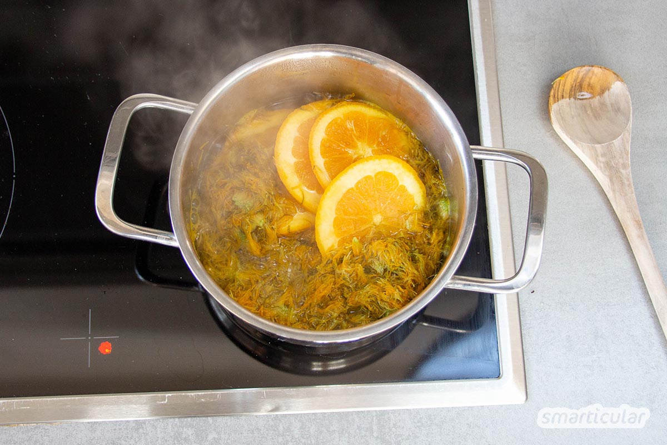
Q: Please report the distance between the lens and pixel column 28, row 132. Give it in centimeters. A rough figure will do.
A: Depth: 51 centimeters.
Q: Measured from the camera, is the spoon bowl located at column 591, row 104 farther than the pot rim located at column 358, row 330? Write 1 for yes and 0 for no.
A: 1
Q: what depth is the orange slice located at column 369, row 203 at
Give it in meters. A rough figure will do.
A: Its depth is about 0.47 meters.
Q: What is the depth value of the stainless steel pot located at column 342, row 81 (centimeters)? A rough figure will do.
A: 50 centimeters, roughly.
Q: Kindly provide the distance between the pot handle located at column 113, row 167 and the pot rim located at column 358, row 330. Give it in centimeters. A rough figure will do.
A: Approximately 19 centimeters.
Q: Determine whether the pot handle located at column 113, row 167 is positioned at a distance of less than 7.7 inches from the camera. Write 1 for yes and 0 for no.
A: 0
